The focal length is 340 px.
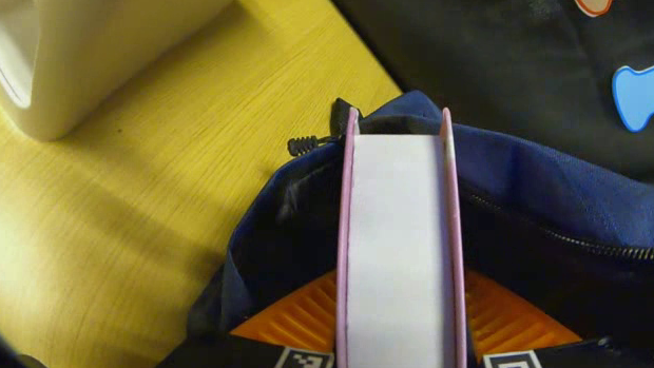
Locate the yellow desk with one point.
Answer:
(94,215)

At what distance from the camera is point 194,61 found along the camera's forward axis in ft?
0.798

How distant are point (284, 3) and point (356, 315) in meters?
0.383

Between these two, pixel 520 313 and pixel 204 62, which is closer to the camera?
pixel 520 313

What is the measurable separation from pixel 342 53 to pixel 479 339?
1.367ft

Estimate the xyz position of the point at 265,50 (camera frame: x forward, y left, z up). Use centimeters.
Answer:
(31.0, 6.8, 14.6)

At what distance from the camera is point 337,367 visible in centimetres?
8.1

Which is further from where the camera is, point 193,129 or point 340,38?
point 340,38

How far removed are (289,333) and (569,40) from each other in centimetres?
46.2

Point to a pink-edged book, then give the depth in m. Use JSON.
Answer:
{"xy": [398, 289], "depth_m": 0.094}

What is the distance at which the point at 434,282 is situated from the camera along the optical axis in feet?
0.304

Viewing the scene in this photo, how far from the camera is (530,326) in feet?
0.266

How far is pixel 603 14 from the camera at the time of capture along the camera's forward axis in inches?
10.33

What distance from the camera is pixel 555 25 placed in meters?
0.309

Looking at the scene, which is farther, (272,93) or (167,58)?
(272,93)

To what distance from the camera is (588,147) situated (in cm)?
40.8

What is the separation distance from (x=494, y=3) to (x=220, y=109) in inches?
13.93

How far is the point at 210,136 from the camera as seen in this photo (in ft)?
0.797

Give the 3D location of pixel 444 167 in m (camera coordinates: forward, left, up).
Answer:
(0.108, -0.039, 0.006)
